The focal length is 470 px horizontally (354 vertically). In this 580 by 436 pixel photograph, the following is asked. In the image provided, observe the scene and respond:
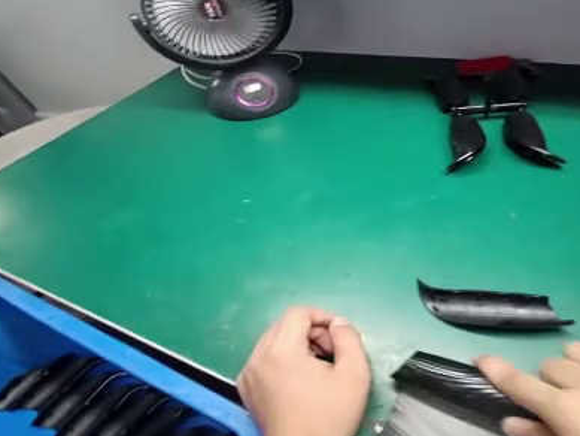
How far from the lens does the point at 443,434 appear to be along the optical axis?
30.4 centimetres

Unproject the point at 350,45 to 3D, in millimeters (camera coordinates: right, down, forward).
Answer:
(100, -375, 745)

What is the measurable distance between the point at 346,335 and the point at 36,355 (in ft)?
1.596

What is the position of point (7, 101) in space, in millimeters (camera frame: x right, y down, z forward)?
(-1011, -555, 1726)

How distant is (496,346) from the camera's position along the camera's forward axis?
0.342 m

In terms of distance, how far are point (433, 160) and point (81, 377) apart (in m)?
0.545

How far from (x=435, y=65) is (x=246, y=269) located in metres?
0.497

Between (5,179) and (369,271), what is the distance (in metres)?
0.581

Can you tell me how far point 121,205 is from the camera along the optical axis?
595mm

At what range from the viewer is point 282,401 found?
308mm

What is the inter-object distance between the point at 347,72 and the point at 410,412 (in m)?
0.622

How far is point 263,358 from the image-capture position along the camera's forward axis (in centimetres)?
32.5

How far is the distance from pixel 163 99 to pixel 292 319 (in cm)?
61.4

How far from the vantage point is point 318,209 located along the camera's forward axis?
1.629 ft

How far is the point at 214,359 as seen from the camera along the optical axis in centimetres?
39.5

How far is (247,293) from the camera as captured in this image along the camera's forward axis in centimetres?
43.2

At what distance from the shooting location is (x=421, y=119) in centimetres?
57.4

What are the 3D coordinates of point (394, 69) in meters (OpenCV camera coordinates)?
(0.161, -0.302, 0.695)
